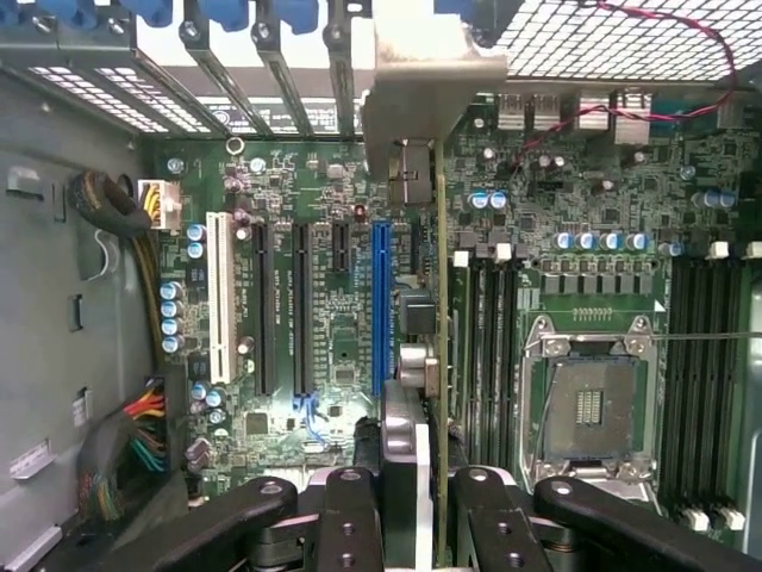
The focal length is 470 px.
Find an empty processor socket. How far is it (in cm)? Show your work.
Position in the image: (591, 400)
Endpoints: (587, 460), (593, 358)
Size in pixels = sqrt((593 - 587)^2 + (460 - 358)^2) = 102 px
Actual size ≈ 5.7 cm
Depth = focal length * actual size / size in pixels = 470 * 5.7 / 102 = 26.3 cm
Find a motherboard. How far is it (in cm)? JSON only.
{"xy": [323, 238], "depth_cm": 24.4}
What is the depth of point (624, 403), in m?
0.257
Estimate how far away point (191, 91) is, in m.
0.170
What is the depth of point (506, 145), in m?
0.243
